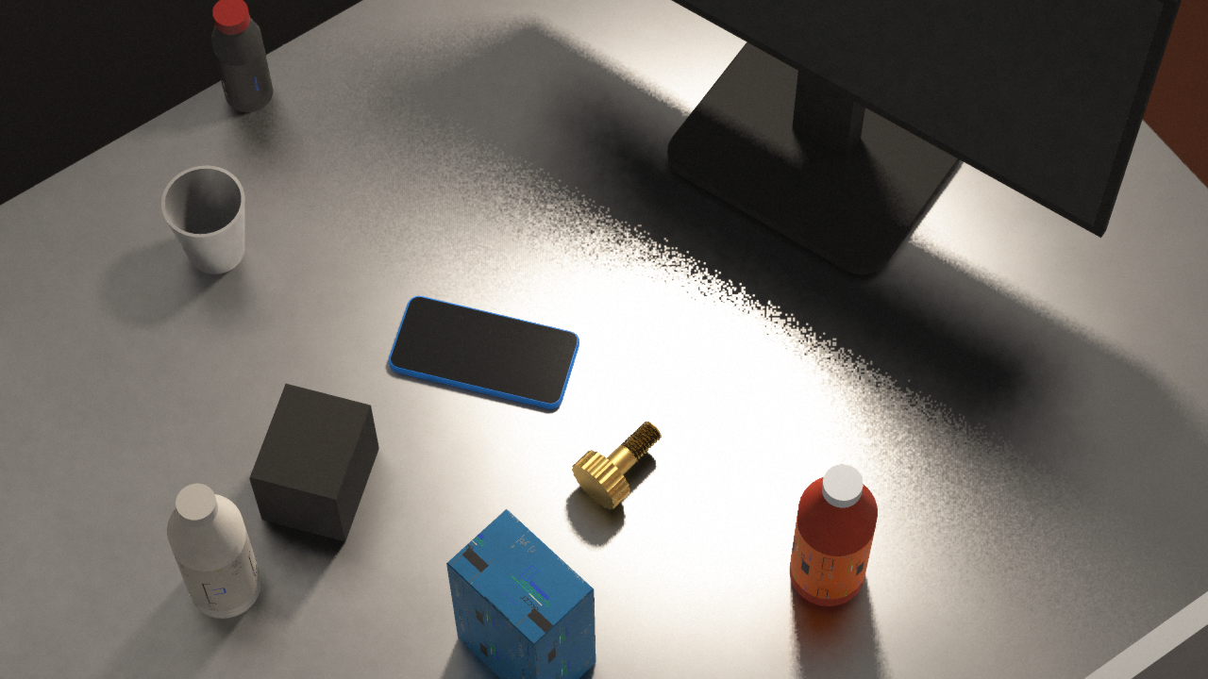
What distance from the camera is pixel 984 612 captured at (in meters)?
2.077

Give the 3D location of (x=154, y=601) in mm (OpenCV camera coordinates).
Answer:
(-360, 209, 2086)

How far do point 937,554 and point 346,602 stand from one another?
0.476 meters

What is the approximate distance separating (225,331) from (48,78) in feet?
1.322

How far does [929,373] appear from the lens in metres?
2.177

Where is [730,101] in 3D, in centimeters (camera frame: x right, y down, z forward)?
(11.1, -20.9, 229.2)

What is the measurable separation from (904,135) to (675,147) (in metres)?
0.200

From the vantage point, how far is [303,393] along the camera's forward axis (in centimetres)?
208.0

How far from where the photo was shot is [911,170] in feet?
7.406

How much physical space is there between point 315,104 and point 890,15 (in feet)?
1.808

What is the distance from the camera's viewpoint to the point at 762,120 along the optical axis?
2.282m

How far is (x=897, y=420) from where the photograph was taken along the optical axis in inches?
84.91

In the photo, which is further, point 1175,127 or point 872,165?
point 1175,127

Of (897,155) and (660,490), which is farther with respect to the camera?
(897,155)

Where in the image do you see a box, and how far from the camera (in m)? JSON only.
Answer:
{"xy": [522, 604], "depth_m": 1.918}

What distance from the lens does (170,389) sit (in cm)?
217.4

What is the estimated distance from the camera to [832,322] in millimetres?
2200
